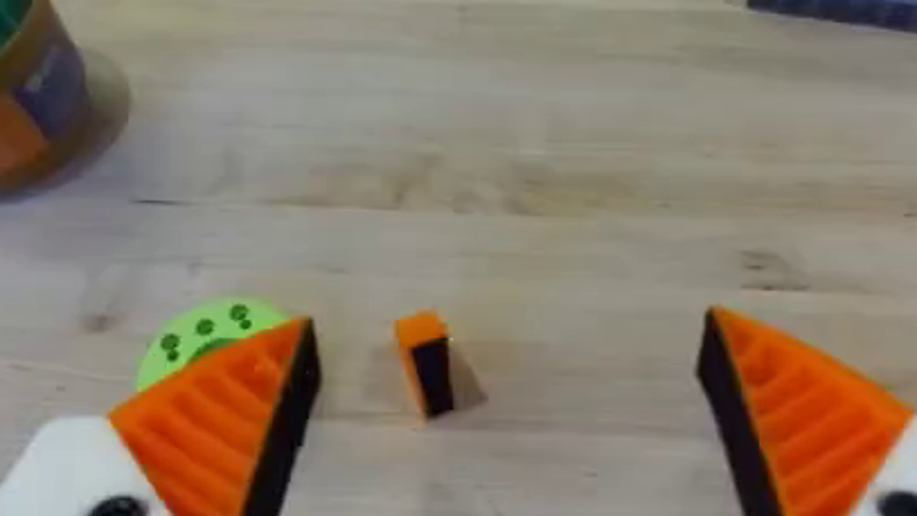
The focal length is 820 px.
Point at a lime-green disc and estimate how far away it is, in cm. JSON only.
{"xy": [226, 318], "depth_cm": 44.8}
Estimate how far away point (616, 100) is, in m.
0.55
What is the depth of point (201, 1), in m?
0.60
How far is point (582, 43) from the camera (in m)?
0.58
